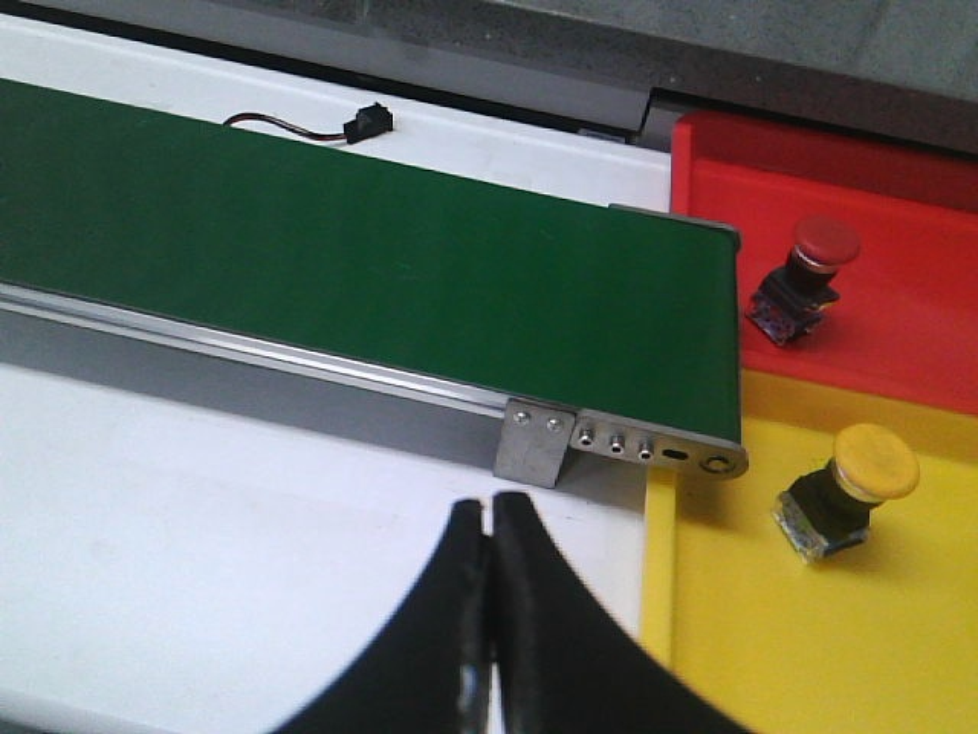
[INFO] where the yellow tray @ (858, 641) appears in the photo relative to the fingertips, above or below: below
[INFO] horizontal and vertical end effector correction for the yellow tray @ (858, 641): 6.9 in to the right, then 7.2 in down
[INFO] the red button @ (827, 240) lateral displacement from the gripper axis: 7.5 in to the right
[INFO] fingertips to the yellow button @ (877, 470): 10.9 in
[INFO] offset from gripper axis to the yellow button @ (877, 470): 6.8 in to the right, then 3.8 in down
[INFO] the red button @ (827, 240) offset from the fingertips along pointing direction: 12.4 in
